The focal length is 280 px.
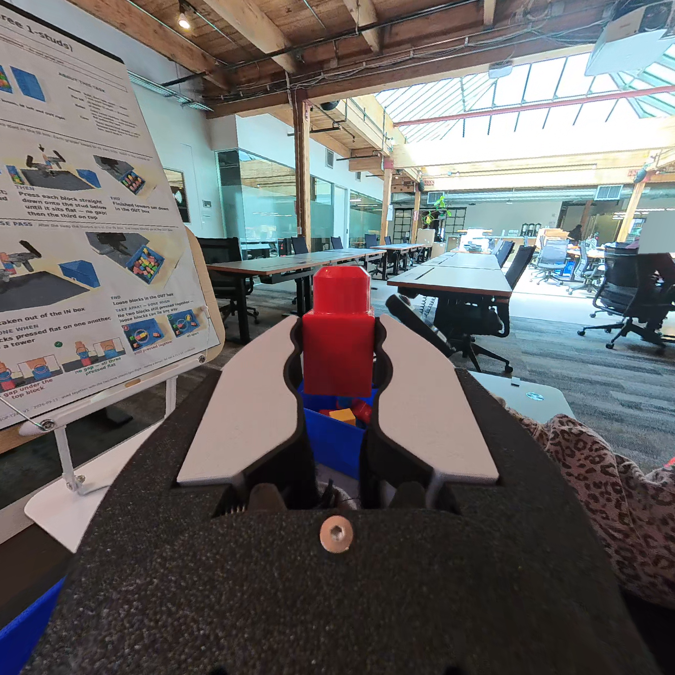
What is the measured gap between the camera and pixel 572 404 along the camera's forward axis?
6.302 ft

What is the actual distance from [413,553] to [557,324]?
14.738ft

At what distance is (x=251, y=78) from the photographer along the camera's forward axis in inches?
172.96

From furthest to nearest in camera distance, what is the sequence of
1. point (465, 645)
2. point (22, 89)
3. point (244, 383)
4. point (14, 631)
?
point (22, 89), point (14, 631), point (244, 383), point (465, 645)

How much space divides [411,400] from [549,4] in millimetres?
4837

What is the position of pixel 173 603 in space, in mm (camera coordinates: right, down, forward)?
(-25, 40, 42)

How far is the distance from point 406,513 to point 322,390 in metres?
0.082

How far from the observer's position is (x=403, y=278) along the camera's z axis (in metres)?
2.026

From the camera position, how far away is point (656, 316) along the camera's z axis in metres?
2.803

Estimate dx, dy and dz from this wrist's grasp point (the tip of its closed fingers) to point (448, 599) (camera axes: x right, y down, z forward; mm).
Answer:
(16, 48, -102)

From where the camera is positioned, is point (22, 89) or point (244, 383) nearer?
point (244, 383)

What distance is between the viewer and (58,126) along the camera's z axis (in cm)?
33.6

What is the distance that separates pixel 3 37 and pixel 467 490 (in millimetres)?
585

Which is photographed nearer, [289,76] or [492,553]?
[492,553]

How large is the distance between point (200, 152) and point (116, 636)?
6.325 meters

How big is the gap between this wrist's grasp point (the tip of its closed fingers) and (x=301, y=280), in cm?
348.1

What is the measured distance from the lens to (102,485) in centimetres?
40.4

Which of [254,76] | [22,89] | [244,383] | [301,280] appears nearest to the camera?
[244,383]

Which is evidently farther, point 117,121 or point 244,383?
point 117,121

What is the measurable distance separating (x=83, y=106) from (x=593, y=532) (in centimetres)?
58.7

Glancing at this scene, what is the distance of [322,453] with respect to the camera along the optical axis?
0.447 metres

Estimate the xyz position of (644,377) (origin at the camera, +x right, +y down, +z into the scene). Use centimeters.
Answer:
(250.3, 32.3, 231.1)

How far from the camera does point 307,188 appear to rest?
462.6cm

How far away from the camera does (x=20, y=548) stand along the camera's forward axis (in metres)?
0.330

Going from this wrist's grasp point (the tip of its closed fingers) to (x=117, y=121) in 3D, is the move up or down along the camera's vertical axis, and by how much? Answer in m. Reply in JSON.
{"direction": "up", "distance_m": 0.292}

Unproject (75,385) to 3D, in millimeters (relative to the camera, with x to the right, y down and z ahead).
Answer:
(-299, 55, 323)

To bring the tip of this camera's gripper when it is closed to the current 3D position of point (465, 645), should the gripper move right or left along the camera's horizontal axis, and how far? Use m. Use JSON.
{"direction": "right", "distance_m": 0.017}
